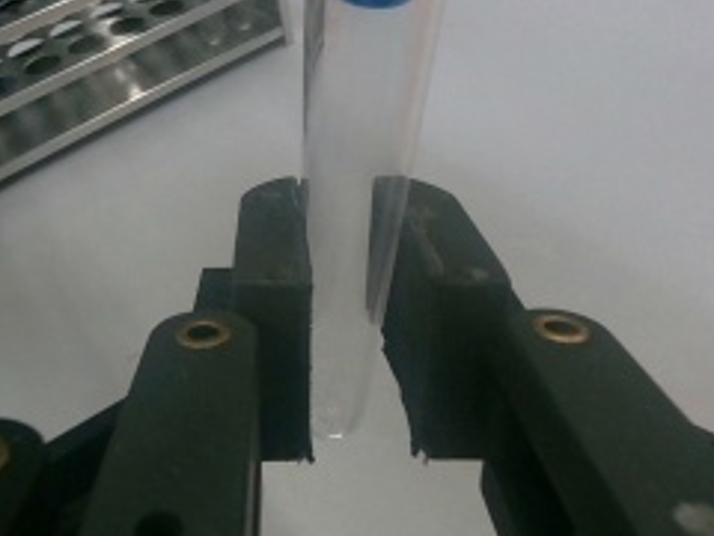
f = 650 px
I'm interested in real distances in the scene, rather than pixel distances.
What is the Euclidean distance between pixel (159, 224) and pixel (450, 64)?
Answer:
My estimate is 17.0 cm.
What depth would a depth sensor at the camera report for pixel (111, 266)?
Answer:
Its depth is about 25.8 cm.
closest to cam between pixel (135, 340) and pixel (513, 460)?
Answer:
It looks like pixel (513, 460) is nearer.
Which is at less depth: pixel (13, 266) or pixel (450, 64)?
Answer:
Pixel (13, 266), I think.
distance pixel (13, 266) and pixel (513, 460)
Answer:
24.8 cm or so.
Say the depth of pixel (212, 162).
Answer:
Approximately 29.8 cm.
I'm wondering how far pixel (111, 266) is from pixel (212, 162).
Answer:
Roughly 7.1 cm.
